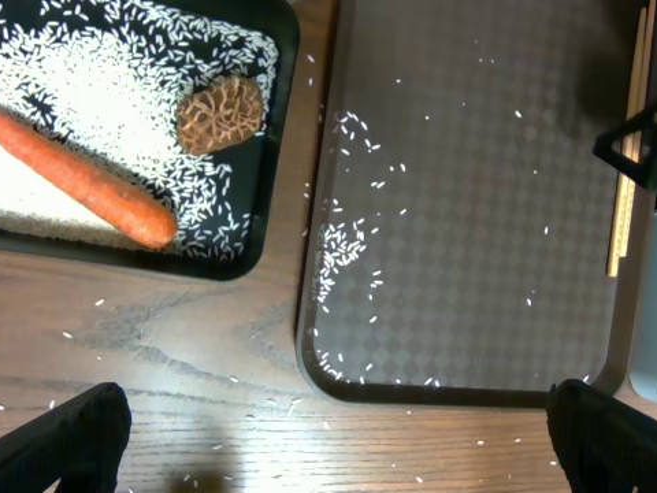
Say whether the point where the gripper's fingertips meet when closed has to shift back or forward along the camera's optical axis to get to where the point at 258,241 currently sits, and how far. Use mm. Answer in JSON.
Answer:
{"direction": "forward", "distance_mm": 225}

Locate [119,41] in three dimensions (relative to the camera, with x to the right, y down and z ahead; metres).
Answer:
(-0.139, -0.136, 0.297)

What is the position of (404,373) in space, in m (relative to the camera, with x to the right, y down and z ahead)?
(0.060, 0.100, 0.350)

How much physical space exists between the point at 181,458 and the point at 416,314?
203mm

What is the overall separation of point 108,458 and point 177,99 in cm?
26.7

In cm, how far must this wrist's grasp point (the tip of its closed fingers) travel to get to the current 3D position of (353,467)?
28.9

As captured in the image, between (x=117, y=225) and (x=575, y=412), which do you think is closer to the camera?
(x=575, y=412)

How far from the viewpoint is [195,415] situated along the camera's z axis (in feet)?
1.052

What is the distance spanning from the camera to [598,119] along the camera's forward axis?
38.0cm

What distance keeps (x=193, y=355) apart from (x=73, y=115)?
18.0 cm

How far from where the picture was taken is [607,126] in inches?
15.05

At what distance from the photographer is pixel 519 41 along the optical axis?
36.1 cm

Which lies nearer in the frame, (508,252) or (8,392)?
(8,392)

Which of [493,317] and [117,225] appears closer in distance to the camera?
[117,225]

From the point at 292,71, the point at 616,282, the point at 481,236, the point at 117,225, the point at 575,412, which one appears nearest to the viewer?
the point at 575,412

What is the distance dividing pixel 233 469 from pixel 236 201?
0.196 metres

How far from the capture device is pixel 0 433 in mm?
295

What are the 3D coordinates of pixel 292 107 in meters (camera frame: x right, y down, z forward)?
(-0.026, -0.101, 0.325)

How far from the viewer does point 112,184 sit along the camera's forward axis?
11.04 inches

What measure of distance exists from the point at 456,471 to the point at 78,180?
35.9 centimetres

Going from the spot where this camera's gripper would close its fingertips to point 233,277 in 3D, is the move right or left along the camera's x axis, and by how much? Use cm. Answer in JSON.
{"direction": "left", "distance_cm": 6.8}

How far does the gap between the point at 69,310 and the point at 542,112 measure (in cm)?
39.3

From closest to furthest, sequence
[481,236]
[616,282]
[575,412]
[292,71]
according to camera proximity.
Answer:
1. [575,412]
2. [292,71]
3. [481,236]
4. [616,282]

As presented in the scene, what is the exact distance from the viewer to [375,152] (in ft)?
1.110

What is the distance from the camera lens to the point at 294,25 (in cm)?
32.1

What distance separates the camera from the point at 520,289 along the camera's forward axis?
1.213ft

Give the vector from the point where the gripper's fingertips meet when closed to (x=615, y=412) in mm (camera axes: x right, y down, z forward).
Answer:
(48, -5, -21)
